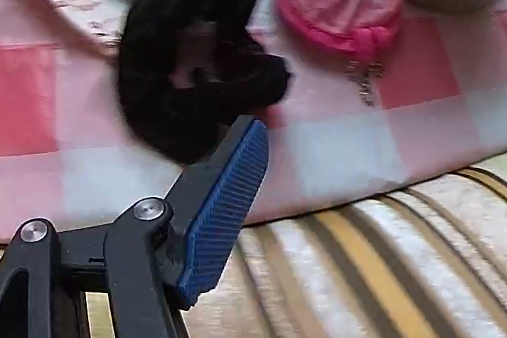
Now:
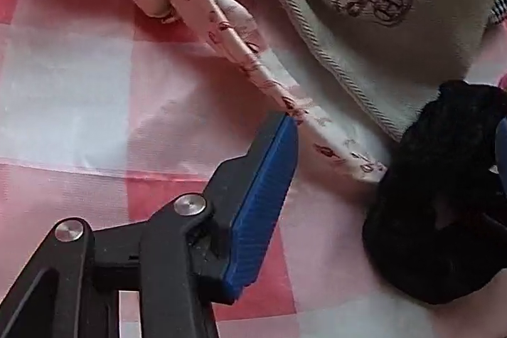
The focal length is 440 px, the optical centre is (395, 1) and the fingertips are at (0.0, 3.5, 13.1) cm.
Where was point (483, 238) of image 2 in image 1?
[199, 94]
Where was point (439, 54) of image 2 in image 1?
out of view
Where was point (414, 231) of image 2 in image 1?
[136, 87]
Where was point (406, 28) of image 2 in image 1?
out of view
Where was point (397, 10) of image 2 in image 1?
out of view
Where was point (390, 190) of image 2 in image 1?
[124, 56]
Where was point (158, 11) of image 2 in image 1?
out of view
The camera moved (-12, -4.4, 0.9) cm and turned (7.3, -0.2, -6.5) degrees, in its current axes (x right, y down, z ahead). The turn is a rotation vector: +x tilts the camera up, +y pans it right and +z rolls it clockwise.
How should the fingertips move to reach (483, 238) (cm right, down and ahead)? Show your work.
Same point in image 1: (199, 94)
Lens distortion: too large to triangulate
Estimated depth: about 15.5 cm
Right of the camera: about 3.5 cm
Down from the camera: about 9.4 cm
From the fingertips = (right, down, depth) - fingertips = (3.5, 9.4, 15.5) - (0.0, 3.5, 13.1) = (3.5, 5.9, 2.4) cm
Would closing now pinch that exact spot? no
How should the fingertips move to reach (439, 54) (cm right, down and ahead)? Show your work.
Same point in image 1: out of view, so can't triangulate
Estimated depth: about 20.1 cm
Right of the camera = (x - centre x) * depth / focal length = (439 - 395) * 20.1 / 440 = 2.0 cm
Down from the camera = (y - centre y) * depth / focal length = (54 - 1) * 20.1 / 440 = 2.4 cm
From the fingertips = (right, down, depth) - fingertips = (2.0, 2.4, 20.1) - (0.0, 3.5, 13.1) = (2.0, -1.1, 7.0) cm
Would closing now pinch that exact spot? no
